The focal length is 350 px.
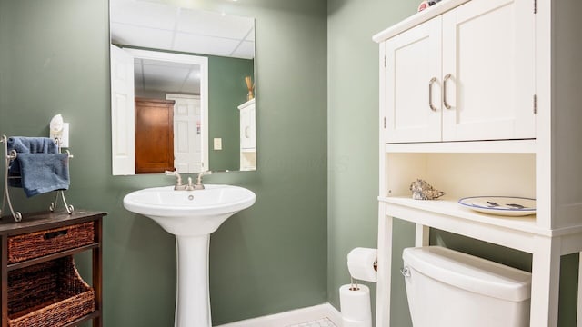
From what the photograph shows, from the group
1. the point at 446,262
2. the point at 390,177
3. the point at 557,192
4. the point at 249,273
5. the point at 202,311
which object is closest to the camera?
the point at 557,192

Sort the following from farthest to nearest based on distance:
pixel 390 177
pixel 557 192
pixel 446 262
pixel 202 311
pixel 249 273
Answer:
pixel 249 273 → pixel 202 311 → pixel 390 177 → pixel 446 262 → pixel 557 192

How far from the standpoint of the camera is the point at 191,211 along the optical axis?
1516 millimetres

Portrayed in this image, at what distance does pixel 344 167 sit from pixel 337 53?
0.78m

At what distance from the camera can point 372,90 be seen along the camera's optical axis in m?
2.02

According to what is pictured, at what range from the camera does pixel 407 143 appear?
4.66ft

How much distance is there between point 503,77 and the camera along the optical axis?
41.7 inches

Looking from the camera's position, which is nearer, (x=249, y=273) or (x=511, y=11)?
(x=511, y=11)

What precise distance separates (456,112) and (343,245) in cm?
135

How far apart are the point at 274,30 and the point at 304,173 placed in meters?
0.99

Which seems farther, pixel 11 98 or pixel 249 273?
pixel 249 273

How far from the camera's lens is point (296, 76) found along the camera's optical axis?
2.40 m

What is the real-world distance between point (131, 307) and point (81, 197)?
68cm

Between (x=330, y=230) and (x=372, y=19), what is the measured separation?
140 centimetres

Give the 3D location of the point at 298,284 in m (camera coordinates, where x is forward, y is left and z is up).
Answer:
(2.44, -0.05, -0.85)

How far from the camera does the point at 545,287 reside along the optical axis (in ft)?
3.09

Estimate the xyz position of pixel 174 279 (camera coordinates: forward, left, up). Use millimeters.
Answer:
(2082, 698, -693)

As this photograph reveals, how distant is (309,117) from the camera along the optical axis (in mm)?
2443

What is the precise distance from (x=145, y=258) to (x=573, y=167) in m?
2.01

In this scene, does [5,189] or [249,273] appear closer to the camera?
[5,189]

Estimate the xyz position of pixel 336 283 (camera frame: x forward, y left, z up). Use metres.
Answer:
(2.40, -0.32, -0.83)

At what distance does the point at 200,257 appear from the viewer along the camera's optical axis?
1826mm

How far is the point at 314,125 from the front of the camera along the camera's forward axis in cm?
246
